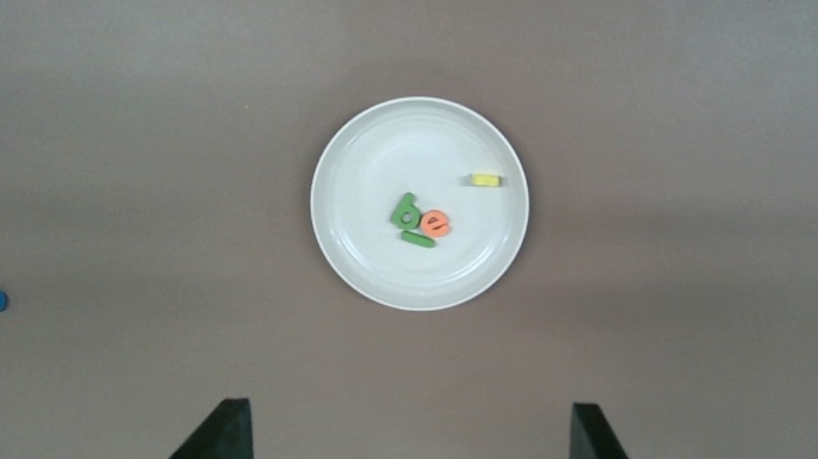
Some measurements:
- How far must you still advance to be level with the plate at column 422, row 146 (cm)? Roughly is fine. Answer in a sentence.
- I'd say 35 cm.
- In the camera's picture, would you move the gripper up or down to point at the plate? Answer in a sentence.
- Nudge it up.
